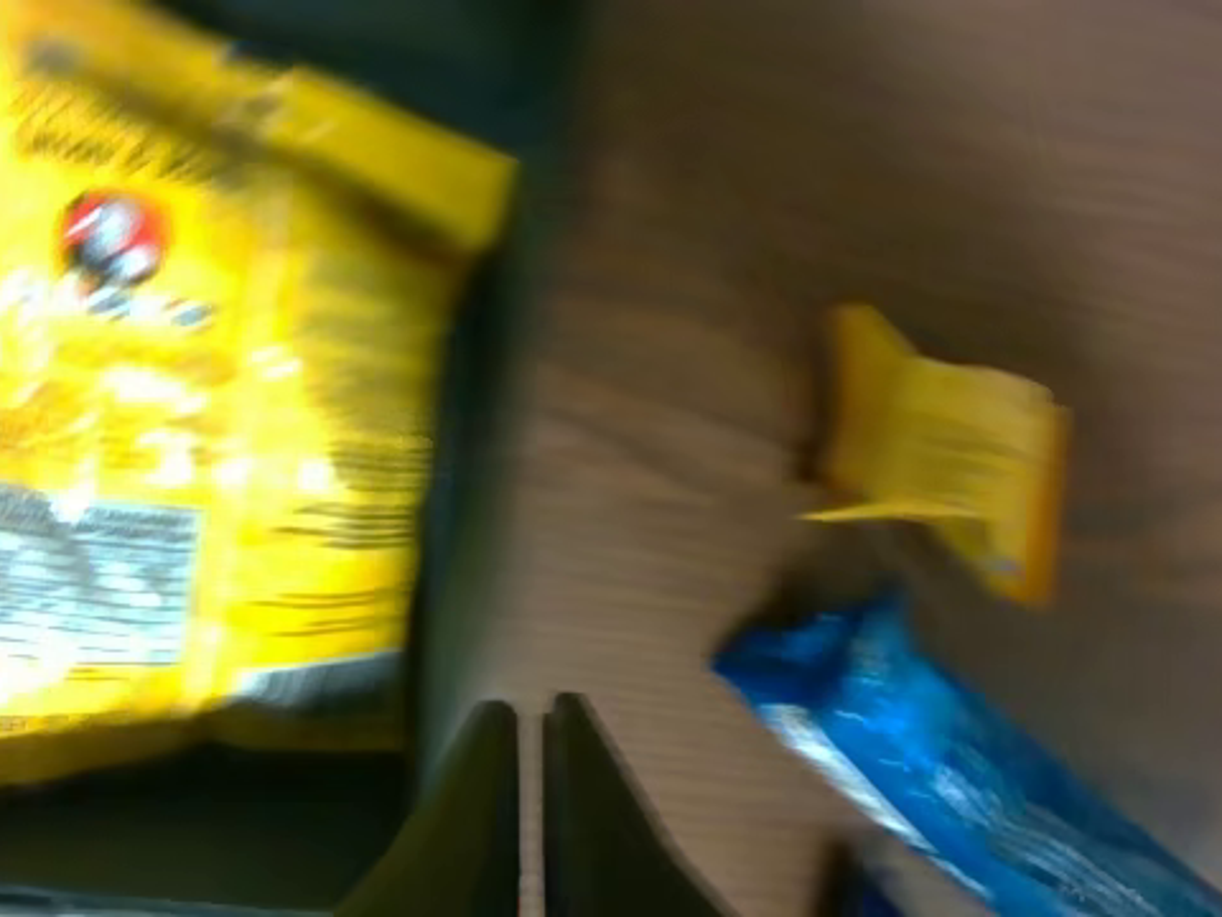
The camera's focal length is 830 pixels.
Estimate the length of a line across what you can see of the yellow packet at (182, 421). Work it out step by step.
Physical span ≈ 15.1 cm
Edge pixels: (119, 760), (249, 64)
Span in the image = √((249 - 119)² + (760 - 64)²) = 708 px
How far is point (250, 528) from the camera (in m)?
0.16
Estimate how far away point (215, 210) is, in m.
0.16
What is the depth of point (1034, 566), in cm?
22.5
